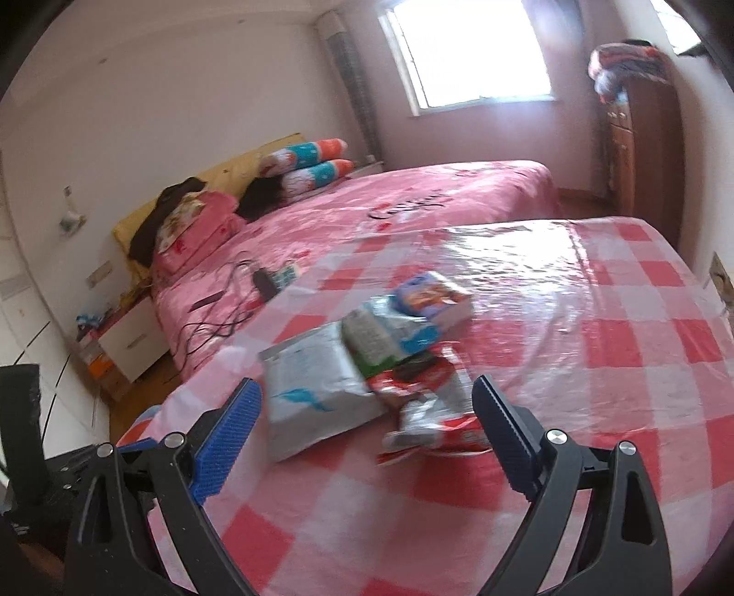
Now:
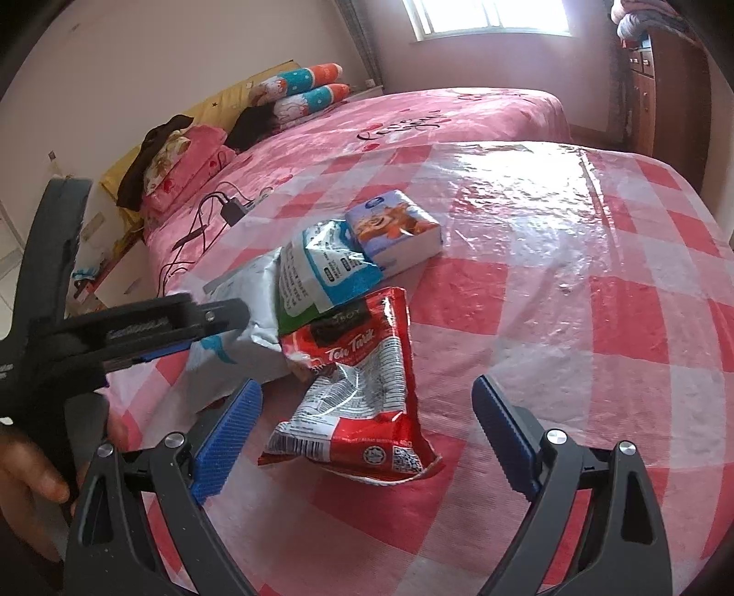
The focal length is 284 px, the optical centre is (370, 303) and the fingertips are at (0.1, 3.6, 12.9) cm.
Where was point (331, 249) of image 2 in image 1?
[395, 315]
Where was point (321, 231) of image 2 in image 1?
[381, 303]
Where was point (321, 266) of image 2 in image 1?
[393, 327]
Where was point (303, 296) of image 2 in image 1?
[381, 350]
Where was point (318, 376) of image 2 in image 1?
[408, 401]
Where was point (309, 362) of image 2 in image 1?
[400, 392]
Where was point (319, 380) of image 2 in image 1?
[410, 403]
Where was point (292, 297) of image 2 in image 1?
[373, 351]
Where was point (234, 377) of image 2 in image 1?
[330, 421]
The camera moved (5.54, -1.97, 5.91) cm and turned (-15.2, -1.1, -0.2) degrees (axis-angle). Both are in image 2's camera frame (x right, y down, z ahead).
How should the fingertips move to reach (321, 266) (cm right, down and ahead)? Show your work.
Same point in image 1: (393, 327)
Lens distortion: small
With the camera's turn undone = (393, 327) rotated by (15.2, 1.1, 0.2) degrees = (399, 251)
Disparity in x = 399 − 321 = 78 px
Pixels from centre = 399 − 370 = 29 px
Depth = (focal length × move right − pixels from centre × move ahead) ÷ disparity = (284 × 5.54 − 29 × 5.91) ÷ 78 = (1573.36 − 171.39) ÷ 78 = 1401.97 ÷ 78 = 18.0 cm
Right of the camera = (x − centre x) × depth ÷ focal length = (321 − 370) × 18.0 ÷ 284 = -3.1 cm
Down from the camera = (y − centre y) × depth ÷ focal length = (266 − 303) × 18.0 ÷ 284 = -2.3 cm
From the fingertips = (right, down, depth) − fingertips = (-3.1, -2.3, 18.0) − (0.1, 3.6, 12.9) = (-3.2, -5.9, 5.1) cm
Between the fingers? no
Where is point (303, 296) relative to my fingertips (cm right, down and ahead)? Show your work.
Same point in image 1: (381, 350)
Lens distortion: small
With the camera's turn undone = (381, 350) rotated by (15.2, 1.1, 0.2) degrees = (386, 274)
Disparity in x = 386 − 303 = 83 px
Pixels from centre = 386 − 370 = 16 px
Depth = (focal length × move right − pixels from centre × move ahead) ÷ disparity = (284 × 5.54 − 16 × 5.91) ÷ 83 = (1573.36 − 94.56) ÷ 83 = 1478.8 ÷ 83 = 17.8 cm
Right of the camera = (x − centre x) × depth ÷ focal length = (303 − 370) × 17.8 ÷ 284 = -4.2 cm
Down from the camera = (y − centre y) × depth ÷ focal length = (296 − 303) × 17.8 ÷ 284 = -0.4 cm
From the fingertips = (right, down, depth) − fingertips = (-4.2, -0.4, 17.8) − (0.1, 3.6, 12.9) = (-4.3, -4.0, 4.9) cm
Between the fingers? no
